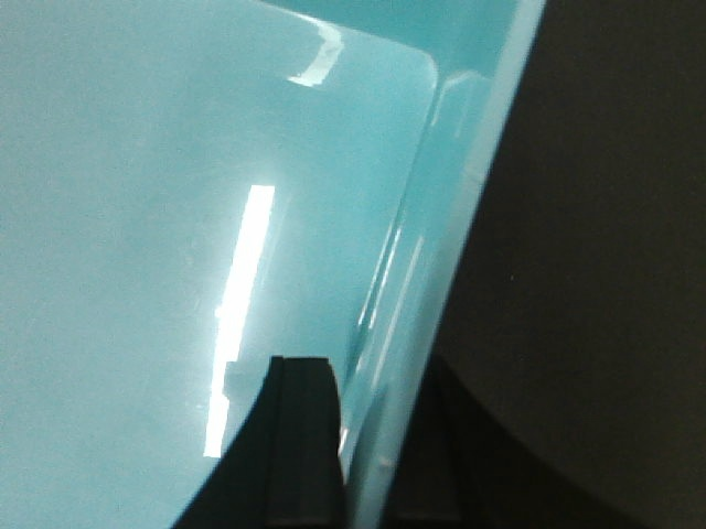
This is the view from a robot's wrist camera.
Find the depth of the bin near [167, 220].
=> roughly 7.4 inches
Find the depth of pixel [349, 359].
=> roughly 7.2 inches
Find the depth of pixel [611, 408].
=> roughly 9.8 inches
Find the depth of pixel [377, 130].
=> roughly 7.6 inches
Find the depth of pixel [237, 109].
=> roughly 7.5 inches
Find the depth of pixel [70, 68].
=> roughly 7.5 inches
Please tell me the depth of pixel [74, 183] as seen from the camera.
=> roughly 7.4 inches
